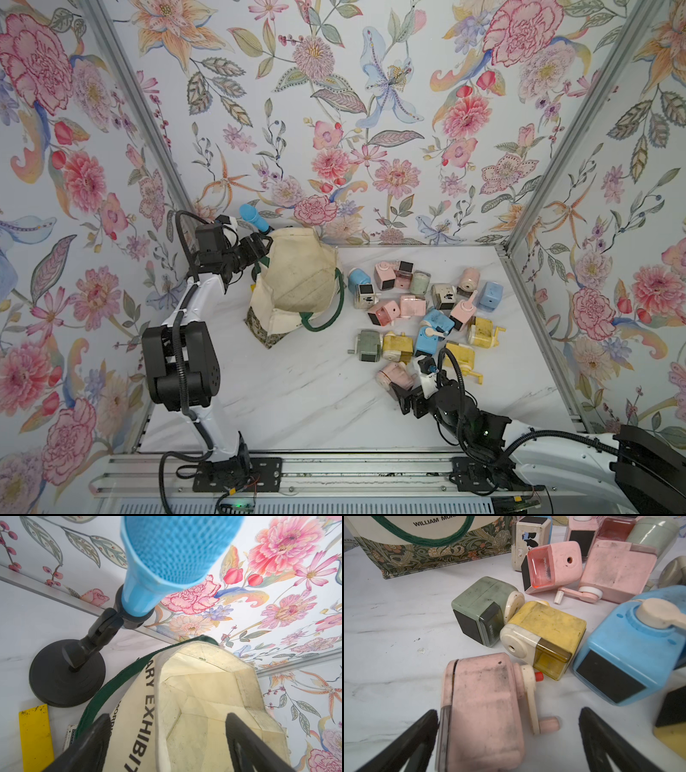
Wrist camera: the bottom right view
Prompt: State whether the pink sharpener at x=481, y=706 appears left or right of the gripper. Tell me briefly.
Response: Aligning the TCP with the pink sharpener at x=481, y=706 requires a shift to the left.

